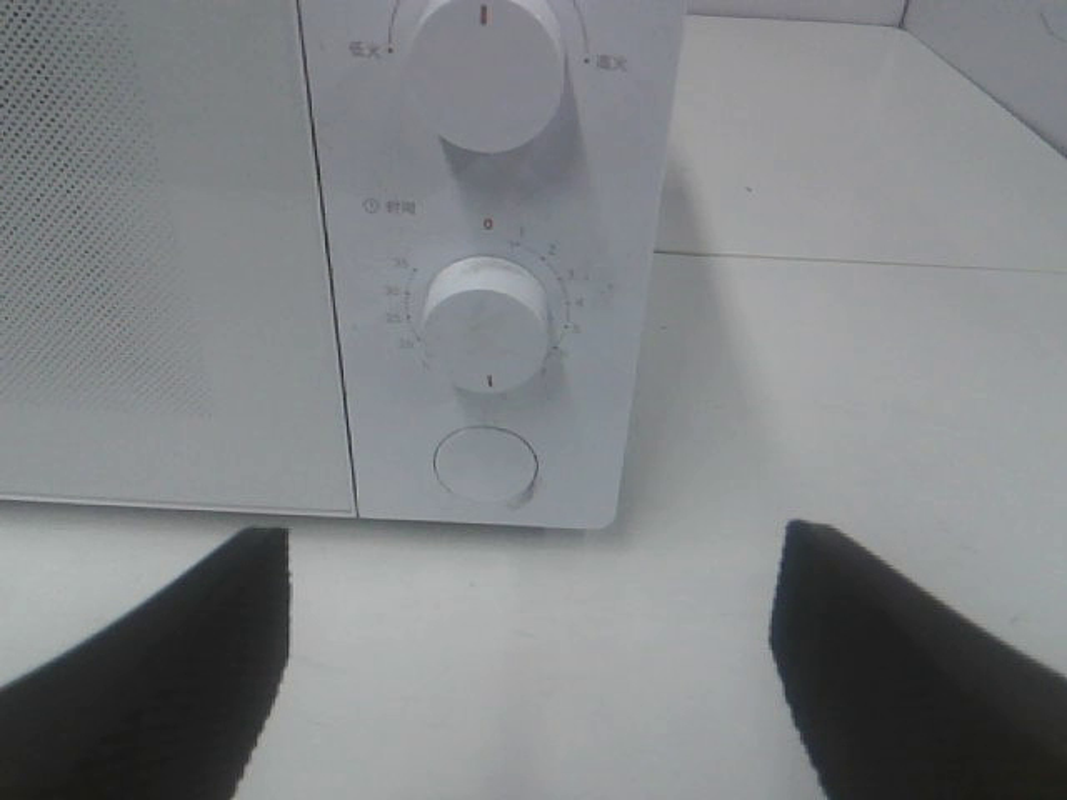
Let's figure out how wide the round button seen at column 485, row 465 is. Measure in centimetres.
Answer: approximately 3.5 centimetres
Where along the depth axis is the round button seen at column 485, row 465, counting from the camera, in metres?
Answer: approximately 0.279 metres
